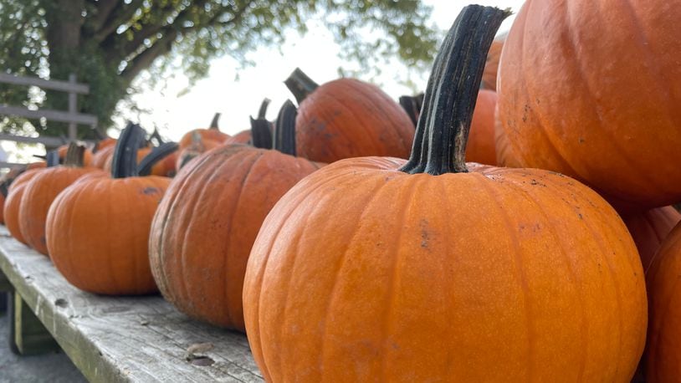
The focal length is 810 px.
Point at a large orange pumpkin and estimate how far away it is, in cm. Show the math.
Position in the image: (217, 226)
Opposite edges: (177, 308), (289, 104)
Span in the image = √((289 - 177)² + (308 - 104)²) = 233 px
Actual span ≈ 24.3 cm
Distance from the camera = focal length × actual span / span in the image = 810 × 24.3 / 233 = 84.5 cm
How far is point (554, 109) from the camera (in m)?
0.626
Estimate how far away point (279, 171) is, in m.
0.861
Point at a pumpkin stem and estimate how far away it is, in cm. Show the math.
Position in the image: (453, 94)
Opposite edges: (428, 172), (482, 7)
Span in the image = √((482 - 428)² + (172 - 7)²) = 174 px
Actual span ≈ 13.1 cm
Distance from the camera = focal length × actual span / span in the image = 810 × 13.1 / 174 = 61.0 cm
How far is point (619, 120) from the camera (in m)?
0.596
